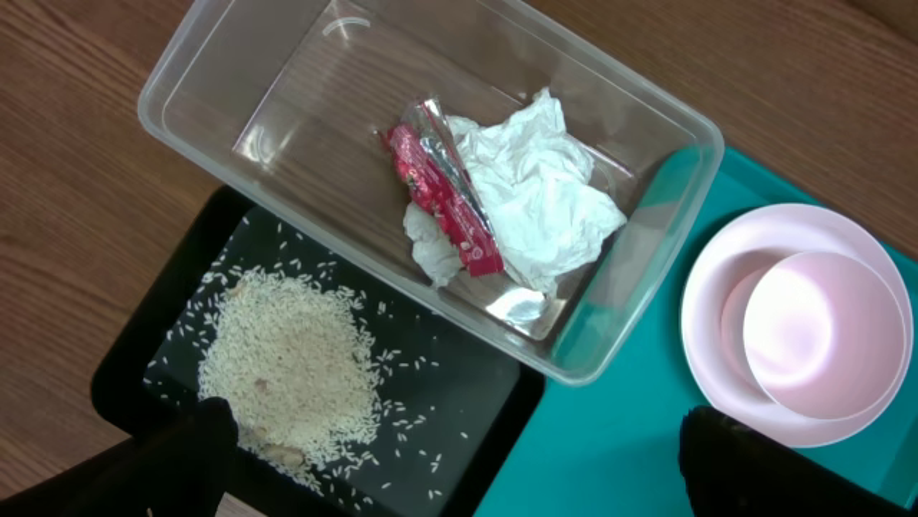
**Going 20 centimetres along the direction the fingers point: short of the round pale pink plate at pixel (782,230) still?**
Yep

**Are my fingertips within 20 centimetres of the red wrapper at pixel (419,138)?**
Nope

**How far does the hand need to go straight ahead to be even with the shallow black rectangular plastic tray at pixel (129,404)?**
18.1 centimetres

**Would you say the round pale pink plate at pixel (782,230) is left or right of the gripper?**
Right

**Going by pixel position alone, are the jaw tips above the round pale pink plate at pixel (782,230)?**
Nope

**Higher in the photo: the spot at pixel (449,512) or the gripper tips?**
The gripper tips

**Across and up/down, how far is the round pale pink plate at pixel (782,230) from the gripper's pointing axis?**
Right: 25.9 centimetres; down: 7.0 centimetres

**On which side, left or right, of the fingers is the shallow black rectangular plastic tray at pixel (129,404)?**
Left

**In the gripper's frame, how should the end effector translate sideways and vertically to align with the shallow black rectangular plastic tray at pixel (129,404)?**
Left: 23.9 centimetres; down: 16.7 centimetres

